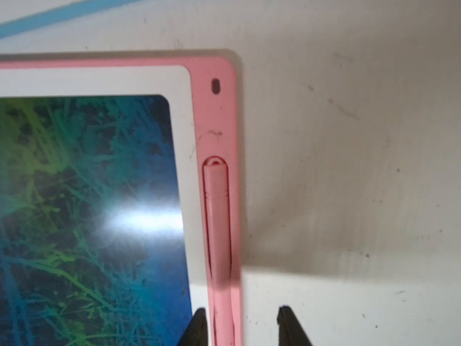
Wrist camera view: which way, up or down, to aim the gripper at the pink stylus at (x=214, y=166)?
Up
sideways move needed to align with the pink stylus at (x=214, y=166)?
0.9 centimetres to the left
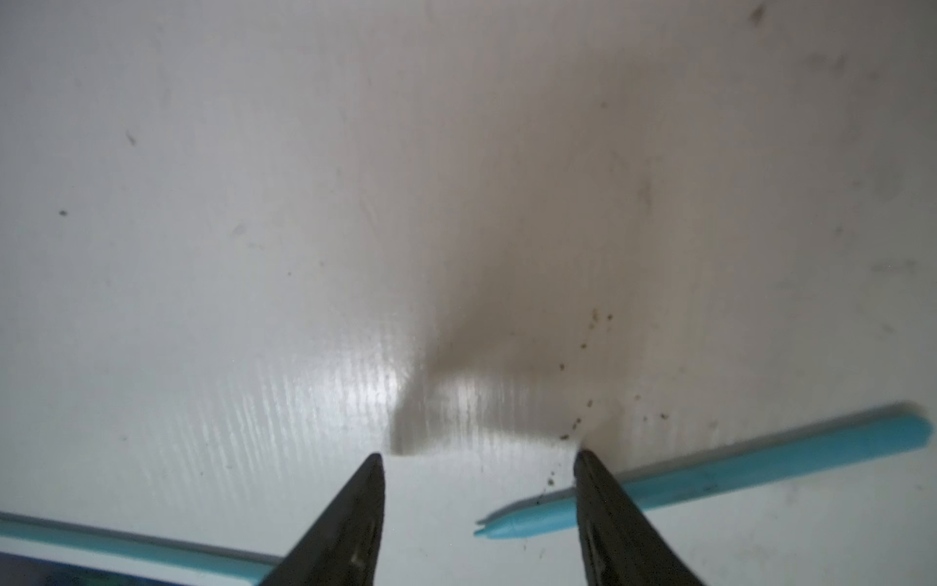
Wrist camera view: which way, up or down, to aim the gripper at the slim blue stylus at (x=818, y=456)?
Up
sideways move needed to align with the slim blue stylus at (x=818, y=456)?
9.0 centimetres to the right
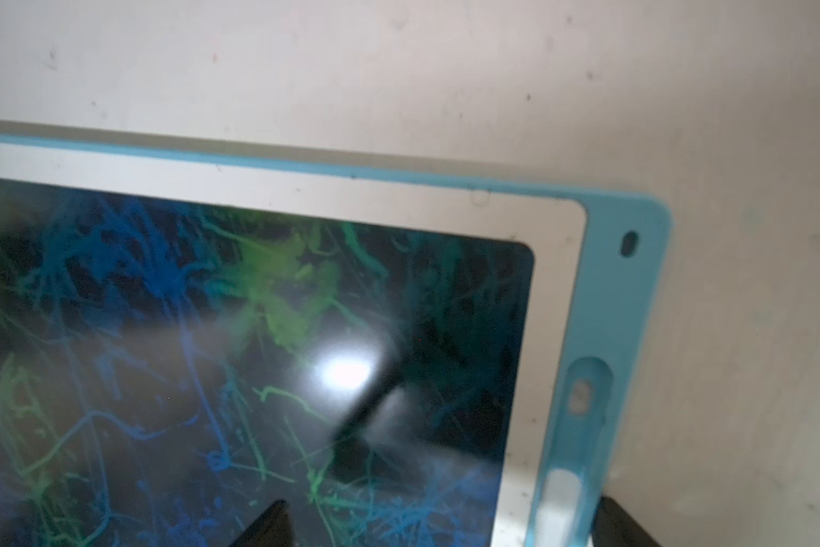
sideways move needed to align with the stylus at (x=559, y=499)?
3.3 centimetres to the right
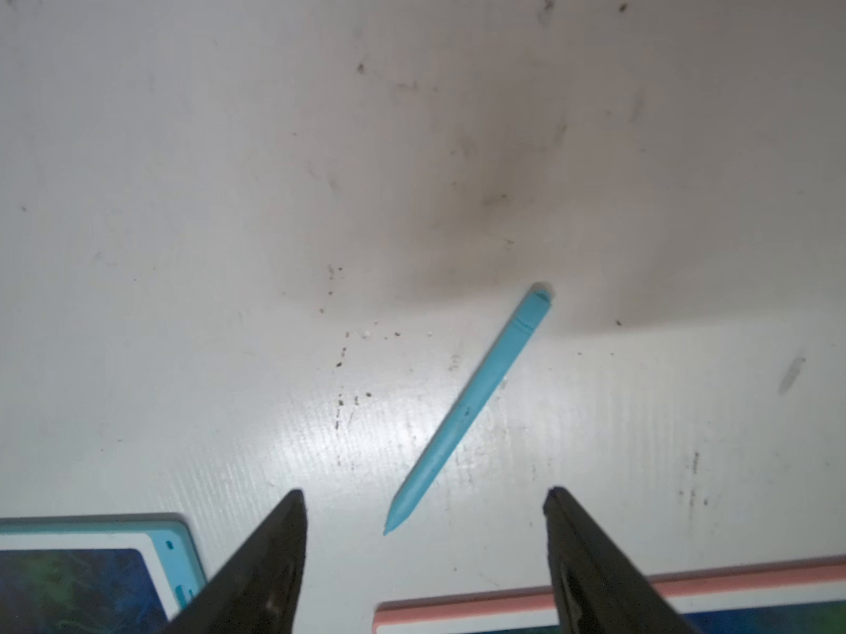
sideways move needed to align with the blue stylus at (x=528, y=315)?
3.9 centimetres to the right
